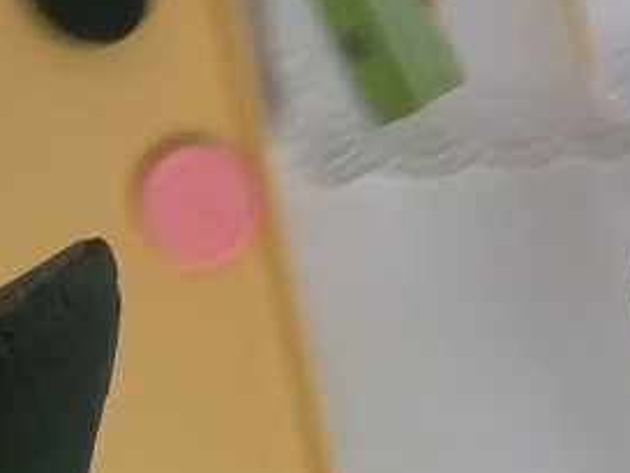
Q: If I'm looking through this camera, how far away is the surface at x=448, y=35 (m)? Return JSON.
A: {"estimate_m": 0.439}
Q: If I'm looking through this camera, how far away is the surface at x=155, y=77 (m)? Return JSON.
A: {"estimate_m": 0.363}
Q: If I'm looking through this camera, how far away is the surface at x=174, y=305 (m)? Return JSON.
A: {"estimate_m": 0.363}
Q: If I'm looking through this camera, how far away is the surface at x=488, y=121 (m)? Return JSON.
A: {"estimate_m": 0.448}
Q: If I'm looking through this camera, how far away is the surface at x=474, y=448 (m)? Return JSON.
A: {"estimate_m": 0.433}
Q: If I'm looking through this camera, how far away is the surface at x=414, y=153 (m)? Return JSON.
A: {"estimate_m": 0.421}
